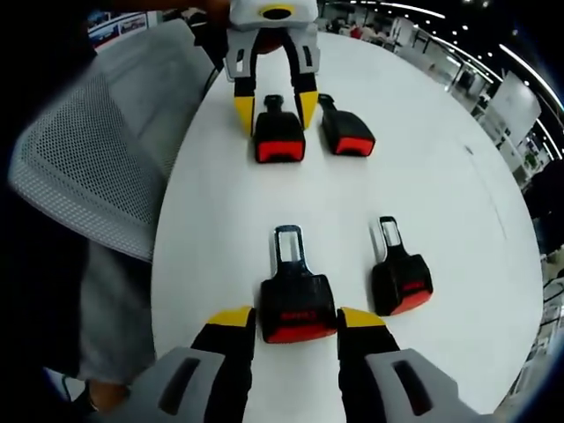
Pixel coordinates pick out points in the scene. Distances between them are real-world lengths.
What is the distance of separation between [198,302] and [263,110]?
0.255 m

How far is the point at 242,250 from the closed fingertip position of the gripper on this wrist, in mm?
60

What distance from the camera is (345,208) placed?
0.178 metres

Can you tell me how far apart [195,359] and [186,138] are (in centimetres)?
24.7

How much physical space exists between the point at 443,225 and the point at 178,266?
304 millimetres

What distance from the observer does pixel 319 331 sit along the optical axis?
3.82 inches

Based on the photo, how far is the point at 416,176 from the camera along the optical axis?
212mm

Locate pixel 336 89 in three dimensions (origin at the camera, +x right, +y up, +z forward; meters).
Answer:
(0.096, 0.256, 0.300)

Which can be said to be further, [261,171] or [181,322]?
[261,171]

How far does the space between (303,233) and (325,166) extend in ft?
0.272

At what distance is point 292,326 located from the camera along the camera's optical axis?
0.097m

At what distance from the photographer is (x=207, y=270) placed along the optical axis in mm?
142

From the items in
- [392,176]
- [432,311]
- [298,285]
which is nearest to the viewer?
[298,285]

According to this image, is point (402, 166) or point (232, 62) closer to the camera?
point (232, 62)

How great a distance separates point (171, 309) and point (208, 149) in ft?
0.584

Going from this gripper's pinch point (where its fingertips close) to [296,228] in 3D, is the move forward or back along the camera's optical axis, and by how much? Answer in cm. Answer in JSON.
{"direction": "forward", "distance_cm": 3.2}

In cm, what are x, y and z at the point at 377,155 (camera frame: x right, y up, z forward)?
(11.9, 8.3, 21.8)

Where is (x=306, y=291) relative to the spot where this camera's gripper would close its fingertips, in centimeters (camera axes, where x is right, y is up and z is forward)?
(0.7, 1.6, -1.6)

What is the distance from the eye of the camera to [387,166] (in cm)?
21.1

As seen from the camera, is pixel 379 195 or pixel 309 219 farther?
pixel 379 195

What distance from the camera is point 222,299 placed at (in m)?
0.133

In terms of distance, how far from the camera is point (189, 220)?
15.9cm

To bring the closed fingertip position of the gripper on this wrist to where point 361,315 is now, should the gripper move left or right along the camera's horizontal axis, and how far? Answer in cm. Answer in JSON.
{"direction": "right", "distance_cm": 3.6}

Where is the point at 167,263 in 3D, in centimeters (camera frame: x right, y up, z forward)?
(-10.8, -4.0, 14.0)

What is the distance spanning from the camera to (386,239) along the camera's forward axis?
0.155 metres

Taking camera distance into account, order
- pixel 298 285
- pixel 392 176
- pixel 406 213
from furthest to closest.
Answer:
1. pixel 392 176
2. pixel 406 213
3. pixel 298 285

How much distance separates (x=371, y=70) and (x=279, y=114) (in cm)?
51.0
